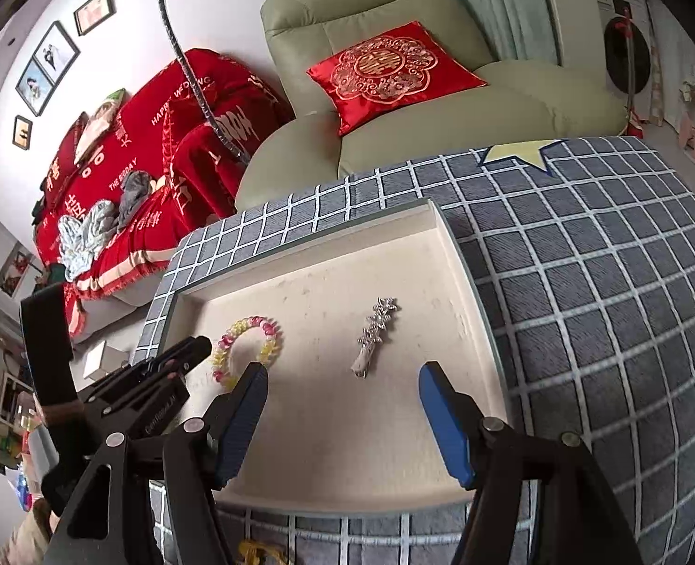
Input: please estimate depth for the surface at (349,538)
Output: Close to 12.8 cm.
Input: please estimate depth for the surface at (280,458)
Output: Close to 17.5 cm.
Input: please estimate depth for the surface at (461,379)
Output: Close to 16.5 cm.
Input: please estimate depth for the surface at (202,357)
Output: Close to 20.5 cm.
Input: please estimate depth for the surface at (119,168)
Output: Close to 117.0 cm.
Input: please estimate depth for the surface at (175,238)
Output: Close to 88.3 cm.
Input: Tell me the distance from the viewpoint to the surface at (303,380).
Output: The depth is 20.5 cm.
